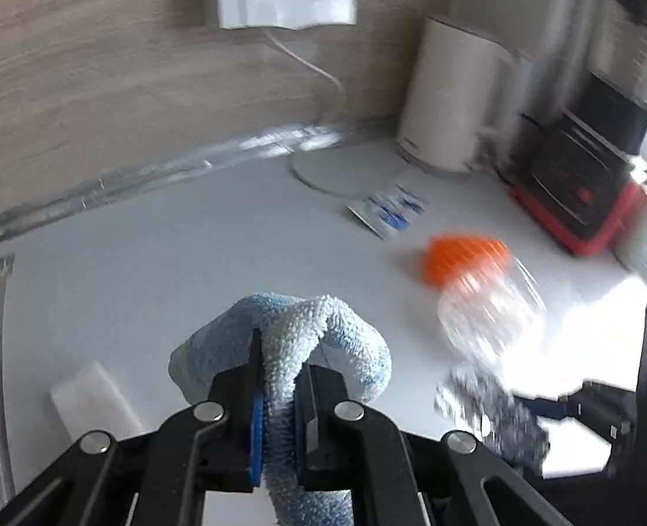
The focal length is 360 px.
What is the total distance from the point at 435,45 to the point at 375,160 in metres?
0.220

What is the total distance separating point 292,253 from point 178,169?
22.5 cm

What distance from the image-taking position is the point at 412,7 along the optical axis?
0.487 m

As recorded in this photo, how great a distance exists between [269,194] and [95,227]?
24.4 cm

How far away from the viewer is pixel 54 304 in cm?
31.8

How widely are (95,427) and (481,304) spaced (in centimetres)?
39.0

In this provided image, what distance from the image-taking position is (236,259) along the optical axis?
1.312ft

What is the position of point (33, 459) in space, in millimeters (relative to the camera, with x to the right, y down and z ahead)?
(-252, 182, 206)

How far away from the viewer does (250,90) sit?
0.465 meters

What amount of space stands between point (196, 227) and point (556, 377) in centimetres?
48.0

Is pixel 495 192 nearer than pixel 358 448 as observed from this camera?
No

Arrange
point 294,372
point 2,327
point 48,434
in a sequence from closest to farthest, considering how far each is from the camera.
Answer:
point 294,372
point 48,434
point 2,327

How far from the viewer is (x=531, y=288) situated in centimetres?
36.4

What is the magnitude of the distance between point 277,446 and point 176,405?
232 mm

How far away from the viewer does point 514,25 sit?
446 mm

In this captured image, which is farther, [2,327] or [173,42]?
[173,42]

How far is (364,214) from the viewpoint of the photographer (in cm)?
47.1

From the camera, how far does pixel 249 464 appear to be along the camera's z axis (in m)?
0.063

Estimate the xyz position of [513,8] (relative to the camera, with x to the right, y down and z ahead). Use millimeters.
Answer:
(341, -419, 428)

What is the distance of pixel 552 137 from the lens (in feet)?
1.558

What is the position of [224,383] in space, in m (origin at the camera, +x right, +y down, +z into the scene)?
(-0.025, 0.032, 0.087)

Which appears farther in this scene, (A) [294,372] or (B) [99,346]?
(B) [99,346]

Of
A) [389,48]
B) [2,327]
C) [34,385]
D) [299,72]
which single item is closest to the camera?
[34,385]
